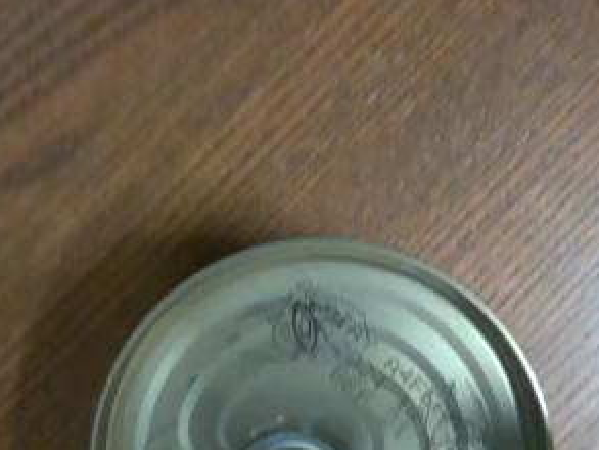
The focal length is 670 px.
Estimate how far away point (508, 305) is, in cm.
14.2
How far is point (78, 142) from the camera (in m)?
0.143
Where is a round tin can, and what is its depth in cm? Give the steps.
Location: (321, 342)
Edge pixels: (95, 429), (546, 429)
Apparent span = 546 − 95 = 451 px
Physical span ≈ 7.4 cm
Distance from the camera = focal length × physical span ÷ apparent span = 670 × 7.4 ÷ 451 = 11.0 cm
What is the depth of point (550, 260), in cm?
14.2
